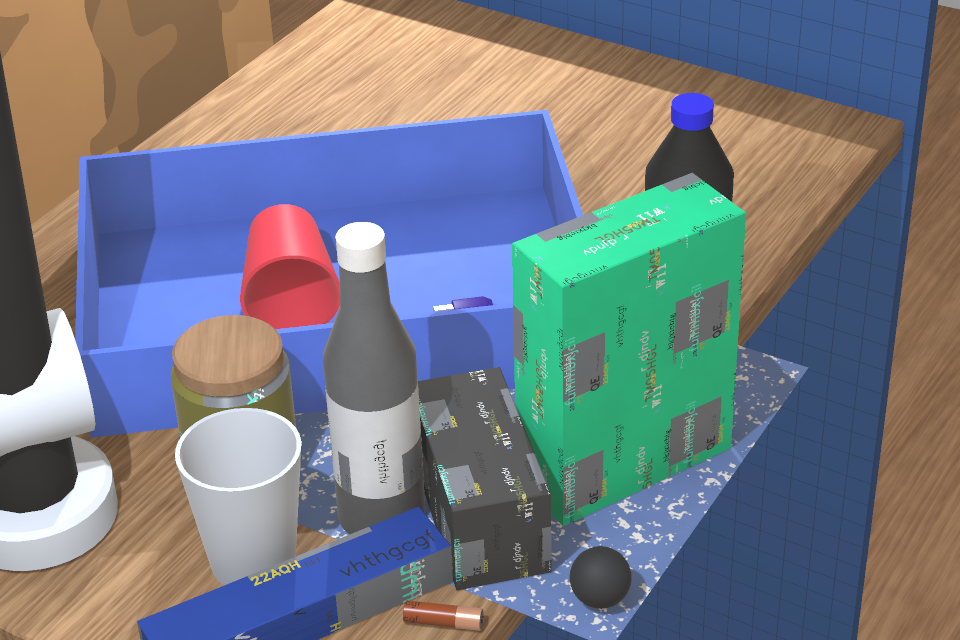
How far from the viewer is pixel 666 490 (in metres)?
1.36

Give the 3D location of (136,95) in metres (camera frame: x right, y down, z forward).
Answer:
(-0.338, -0.221, 1.949)

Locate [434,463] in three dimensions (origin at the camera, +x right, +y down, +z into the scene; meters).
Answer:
(-0.030, 0.094, 1.293)

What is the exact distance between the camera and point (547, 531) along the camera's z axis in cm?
127.9

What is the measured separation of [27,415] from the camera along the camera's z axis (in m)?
1.26

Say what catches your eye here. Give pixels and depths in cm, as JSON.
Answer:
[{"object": "bottle", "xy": [371, 390], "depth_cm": 125.0}, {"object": "battery", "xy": [443, 615], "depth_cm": 125.9}]

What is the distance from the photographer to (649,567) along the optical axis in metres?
1.30

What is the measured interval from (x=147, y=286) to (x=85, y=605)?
1.134ft

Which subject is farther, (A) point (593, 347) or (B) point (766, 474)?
(B) point (766, 474)

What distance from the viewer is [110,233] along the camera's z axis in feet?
5.33

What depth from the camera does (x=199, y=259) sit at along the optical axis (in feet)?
5.22

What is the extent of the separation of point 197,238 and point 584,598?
0.52m

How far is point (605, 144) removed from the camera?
5.632 feet

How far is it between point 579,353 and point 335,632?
0.24 m

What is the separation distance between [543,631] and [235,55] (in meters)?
0.80

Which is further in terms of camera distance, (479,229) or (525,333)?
(479,229)

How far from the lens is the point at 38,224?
164.3 centimetres

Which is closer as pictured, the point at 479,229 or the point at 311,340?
the point at 311,340
